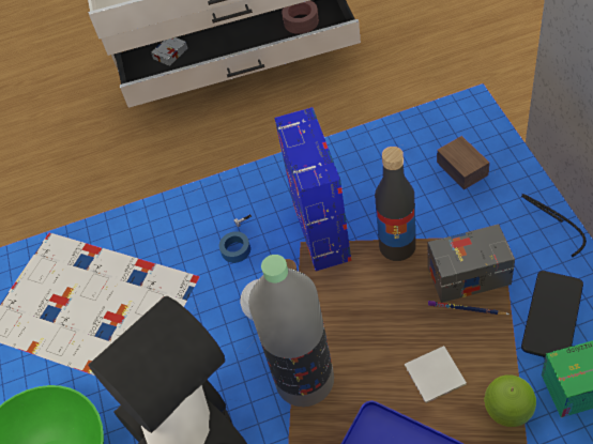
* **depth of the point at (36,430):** 4 feet
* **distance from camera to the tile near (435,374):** 4 feet
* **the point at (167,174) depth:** 8 feet
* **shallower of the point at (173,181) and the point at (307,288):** the point at (307,288)
